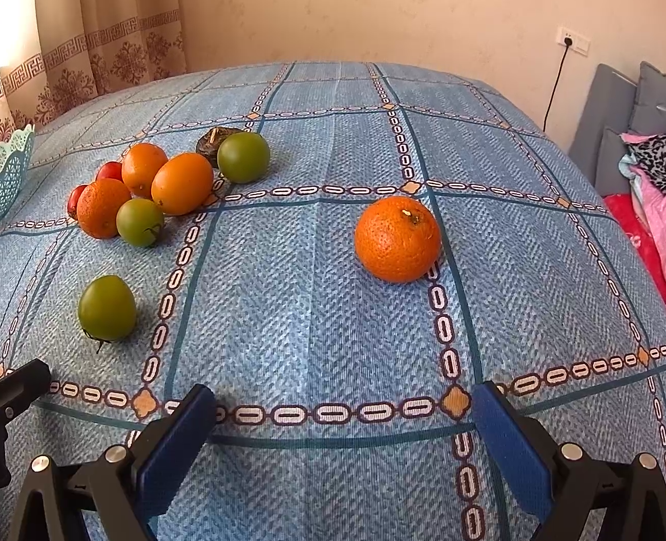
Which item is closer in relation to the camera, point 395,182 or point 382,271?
point 382,271

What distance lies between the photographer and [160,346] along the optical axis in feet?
0.404

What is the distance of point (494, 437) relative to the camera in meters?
0.080

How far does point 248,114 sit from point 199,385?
0.265 meters

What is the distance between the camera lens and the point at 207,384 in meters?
0.113

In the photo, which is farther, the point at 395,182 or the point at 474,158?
the point at 474,158

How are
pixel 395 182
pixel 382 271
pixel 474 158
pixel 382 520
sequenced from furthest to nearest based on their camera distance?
pixel 474 158
pixel 395 182
pixel 382 271
pixel 382 520

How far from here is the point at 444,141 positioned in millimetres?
233

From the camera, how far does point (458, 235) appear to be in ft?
0.524

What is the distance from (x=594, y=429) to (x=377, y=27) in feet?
4.054

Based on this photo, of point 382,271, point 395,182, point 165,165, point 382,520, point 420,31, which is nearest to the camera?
point 382,520

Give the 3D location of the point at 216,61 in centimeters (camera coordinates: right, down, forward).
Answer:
(-45.3, -82.1, 97.1)

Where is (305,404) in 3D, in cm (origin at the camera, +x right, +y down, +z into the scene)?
(-1.0, 4.8, 10.7)

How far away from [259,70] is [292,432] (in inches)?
19.70

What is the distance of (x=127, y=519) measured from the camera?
38mm

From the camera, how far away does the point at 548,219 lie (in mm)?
174

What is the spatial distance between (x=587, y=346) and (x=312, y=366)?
13.1 cm

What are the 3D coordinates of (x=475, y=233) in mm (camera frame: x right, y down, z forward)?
(78, -22, 161)

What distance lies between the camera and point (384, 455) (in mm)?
94

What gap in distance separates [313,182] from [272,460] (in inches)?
6.14

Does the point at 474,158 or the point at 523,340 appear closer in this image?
the point at 523,340

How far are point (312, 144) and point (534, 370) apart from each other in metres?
0.210

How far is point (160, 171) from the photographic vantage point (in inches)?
6.43
